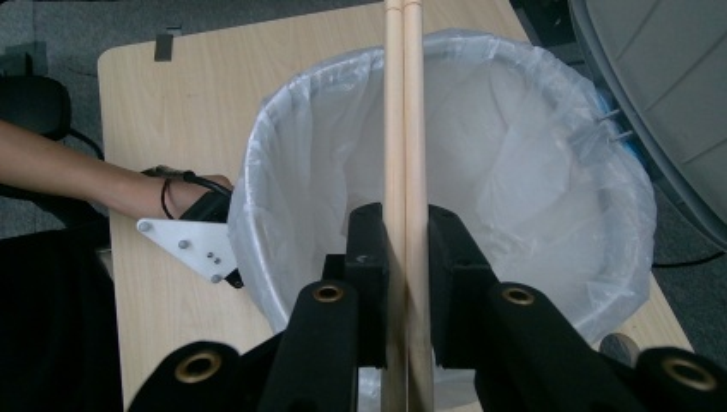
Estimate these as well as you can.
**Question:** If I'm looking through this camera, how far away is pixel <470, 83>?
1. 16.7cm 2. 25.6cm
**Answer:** 2

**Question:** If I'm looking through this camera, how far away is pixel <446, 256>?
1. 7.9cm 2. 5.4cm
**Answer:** 1

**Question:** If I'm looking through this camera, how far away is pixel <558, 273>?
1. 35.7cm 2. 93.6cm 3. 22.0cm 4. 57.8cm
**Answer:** 3

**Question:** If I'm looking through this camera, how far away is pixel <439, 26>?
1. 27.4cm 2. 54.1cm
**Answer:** 2

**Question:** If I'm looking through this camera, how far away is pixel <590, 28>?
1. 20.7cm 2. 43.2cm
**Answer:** 1

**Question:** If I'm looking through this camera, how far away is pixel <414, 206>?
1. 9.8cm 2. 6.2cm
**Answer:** 1

